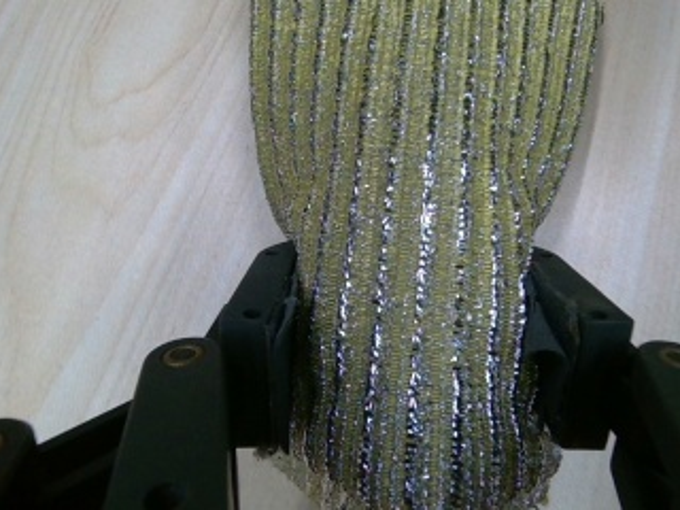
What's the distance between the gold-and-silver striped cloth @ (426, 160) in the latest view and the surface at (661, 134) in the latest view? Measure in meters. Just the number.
0.082
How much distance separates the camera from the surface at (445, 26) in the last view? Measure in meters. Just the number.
0.074
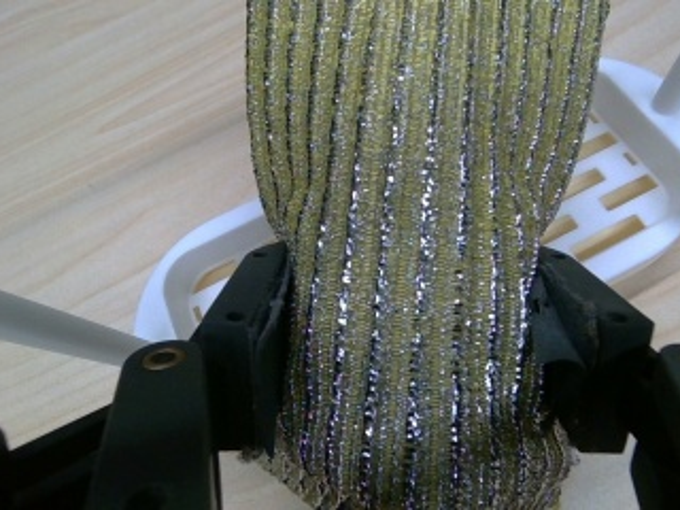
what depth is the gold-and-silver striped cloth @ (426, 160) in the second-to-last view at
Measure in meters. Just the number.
0.076
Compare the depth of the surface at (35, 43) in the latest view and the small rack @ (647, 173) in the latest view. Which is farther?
surface at (35, 43) in the latest view
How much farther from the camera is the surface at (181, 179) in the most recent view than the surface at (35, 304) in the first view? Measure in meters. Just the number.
0.057
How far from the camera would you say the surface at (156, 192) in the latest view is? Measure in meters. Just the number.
0.180
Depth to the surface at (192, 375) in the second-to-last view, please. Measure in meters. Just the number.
0.065
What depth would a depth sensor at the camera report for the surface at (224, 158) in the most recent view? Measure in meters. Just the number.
0.179
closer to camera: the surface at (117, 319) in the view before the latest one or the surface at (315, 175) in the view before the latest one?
surface at (315, 175) in the view before the latest one
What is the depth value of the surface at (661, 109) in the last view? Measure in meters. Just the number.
0.121
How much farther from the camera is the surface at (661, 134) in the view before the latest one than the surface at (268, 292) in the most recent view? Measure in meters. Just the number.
0.033
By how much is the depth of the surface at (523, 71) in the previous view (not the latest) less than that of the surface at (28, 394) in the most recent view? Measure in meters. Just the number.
0.083
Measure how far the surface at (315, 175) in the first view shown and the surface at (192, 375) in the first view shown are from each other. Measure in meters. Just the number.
0.040
